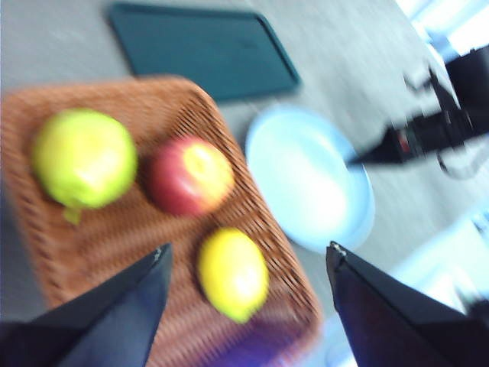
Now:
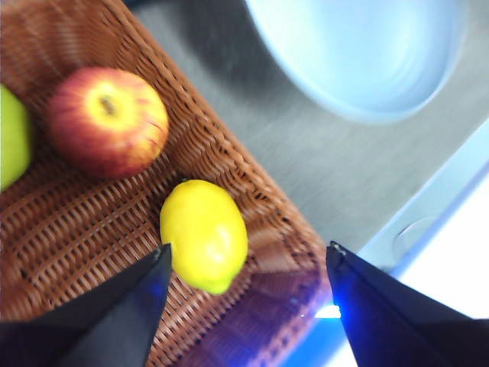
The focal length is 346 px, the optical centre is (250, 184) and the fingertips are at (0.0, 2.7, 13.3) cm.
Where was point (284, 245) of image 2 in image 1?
[289, 297]
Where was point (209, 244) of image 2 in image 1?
[239, 277]
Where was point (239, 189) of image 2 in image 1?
[264, 247]
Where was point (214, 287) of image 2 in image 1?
[237, 315]
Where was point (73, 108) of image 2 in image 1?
[175, 156]
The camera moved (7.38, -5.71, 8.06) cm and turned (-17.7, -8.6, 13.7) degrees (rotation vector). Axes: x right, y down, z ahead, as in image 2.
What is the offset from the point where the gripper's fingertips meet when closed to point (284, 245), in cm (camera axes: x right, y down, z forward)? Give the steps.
Match in image 1: (289, 297)
Lens distortion: small
Corrected for the turn = (289, 297) rotated by (17.7, 8.6, -13.7) degrees = (353, 171)
Parallax in y = 171 − 245 = -74 px
Pixels from centre = 171 − 184 = -13 px
Depth = (focal length × move down − pixels from centre × move ahead) ÷ parallax = (346 × (-5.71) − (-13) × 8.06) ÷ (-74) = (-1975.66 − (-104.78)) ÷ (-74) = -1870.88 ÷ (-74) = 25.3 cm
Right of the camera = (x − centre x) × depth ÷ focal length = (284 − 250) × 25.3 ÷ 346 = 2.5 cm
Down from the camera = (y − centre y) × depth ÷ focal length = (245 − 184) × 25.3 ÷ 346 = 4.5 cm
Offset = (right, down, depth) − fingertips = (2.5, 4.5, 25.3) − (0.0, 2.7, 13.3) = (2.5, 1.8, 12.0) cm
Between the fingers? no
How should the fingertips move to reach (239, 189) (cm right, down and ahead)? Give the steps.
Match in image 1: (264, 247)
Lens distortion: small
Corrected for the turn = (264, 247) rotated by (17.7, 8.6, -13.7) degrees = (318, 129)
Parallax in x = 318 − 239 = 79 px
Pixels from centre = 318 − 250 = 68 px
Depth = (focal length × move right − pixels from centre × move ahead) ÷ parallax = (346 × 7.38 − 68 × 8.06) ÷ 79 = (2553.48 − 548.08) ÷ 79 = 2005.4 ÷ 79 = 25.4 cm
Right of the camera = (x − centre x) × depth ÷ focal length = (239 − 250) × 25.4 ÷ 346 = -0.8 cm
Down from the camera = (y − centre y) × depth ÷ focal length = (189 − 184) × 25.4 ÷ 346 = 0.4 cm
Offset = (right, down, depth) − fingertips = (-0.8, 0.4, 25.4) − (0.0, 2.7, 13.3) = (-0.8, -2.3, 12.1) cm
Between the fingers? no
